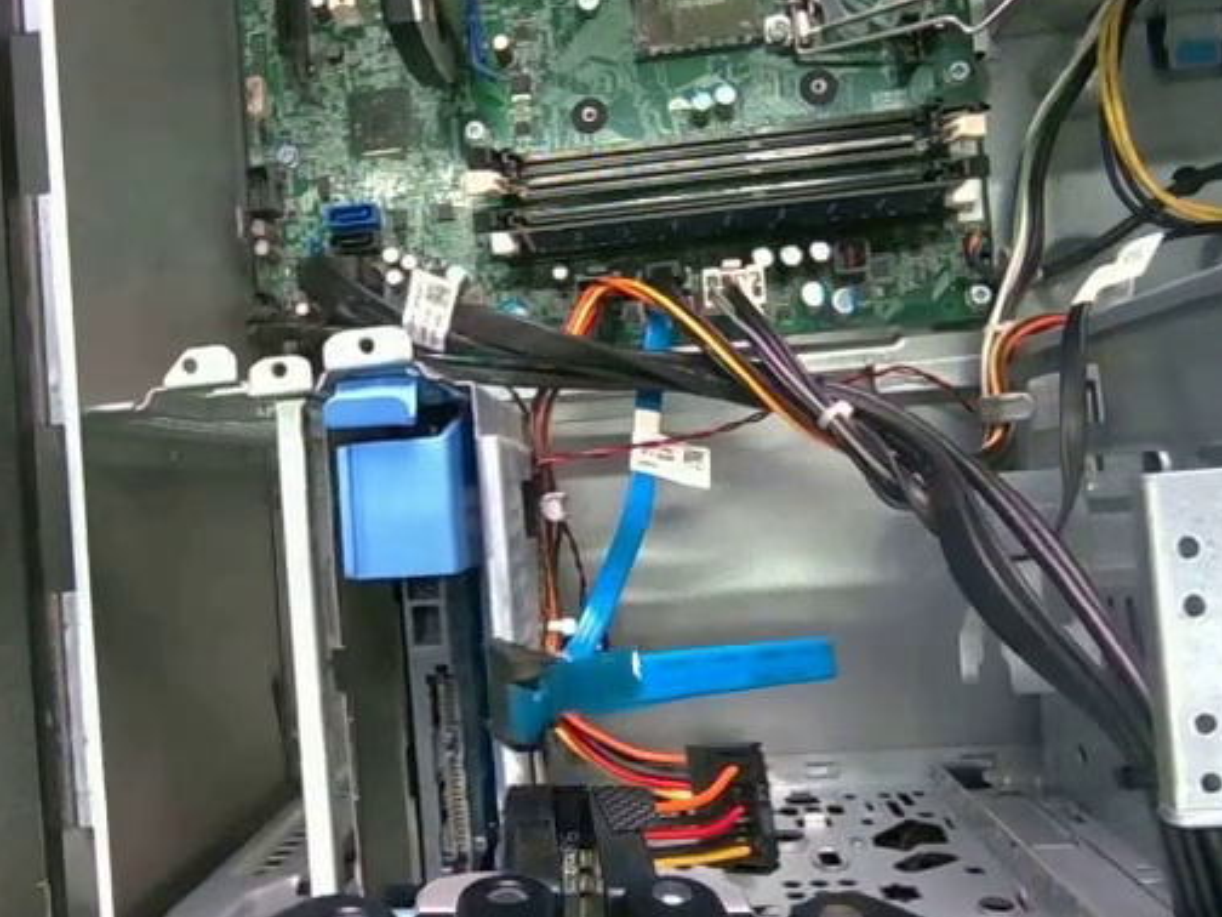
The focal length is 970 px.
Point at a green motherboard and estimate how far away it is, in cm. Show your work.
Pixel: (609, 110)
Opposite edges: (249, 101), (983, 98)
Apparent span = sqrt((983 - 249)^2 + (101 - 98)^2) = 734 px
Physical span ≈ 24.3 cm
Distance from the camera = focal length * physical span / apparent span = 970 * 24.3 / 734 = 32.1 cm
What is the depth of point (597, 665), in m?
0.148
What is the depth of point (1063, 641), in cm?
19.8
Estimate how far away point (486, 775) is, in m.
0.189
